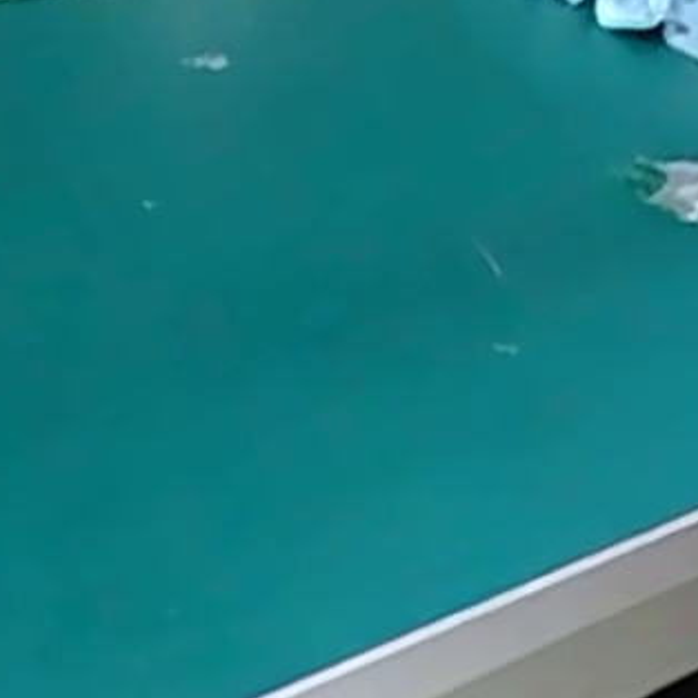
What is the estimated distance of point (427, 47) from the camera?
58.3 centimetres

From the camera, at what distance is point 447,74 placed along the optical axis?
0.57 meters

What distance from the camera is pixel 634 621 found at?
1.035 ft

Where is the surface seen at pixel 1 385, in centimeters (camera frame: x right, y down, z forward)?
(-12.0, 1.3, 49.1)

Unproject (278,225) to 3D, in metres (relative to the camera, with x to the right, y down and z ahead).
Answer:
(-0.026, -0.046, 0.539)

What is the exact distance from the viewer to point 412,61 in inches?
22.80

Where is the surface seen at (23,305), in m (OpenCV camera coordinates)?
(-0.114, -0.015, 0.500)

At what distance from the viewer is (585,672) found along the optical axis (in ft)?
1.03

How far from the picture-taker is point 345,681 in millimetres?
260

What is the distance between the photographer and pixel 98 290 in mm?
512

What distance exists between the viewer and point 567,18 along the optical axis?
59.0 cm

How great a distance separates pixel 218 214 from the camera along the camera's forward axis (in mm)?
531
